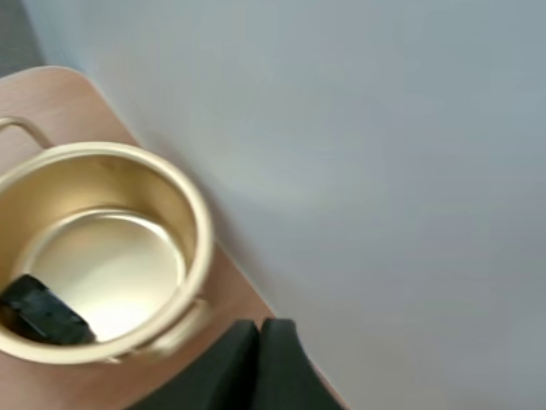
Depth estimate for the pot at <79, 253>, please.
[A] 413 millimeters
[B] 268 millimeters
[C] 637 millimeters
A

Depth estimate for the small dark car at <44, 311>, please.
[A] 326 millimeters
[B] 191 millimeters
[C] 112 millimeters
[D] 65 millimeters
A

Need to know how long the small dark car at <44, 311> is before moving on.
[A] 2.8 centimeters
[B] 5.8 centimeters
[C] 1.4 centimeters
B

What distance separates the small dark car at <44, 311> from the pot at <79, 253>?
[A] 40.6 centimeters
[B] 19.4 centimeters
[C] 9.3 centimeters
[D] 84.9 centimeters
C

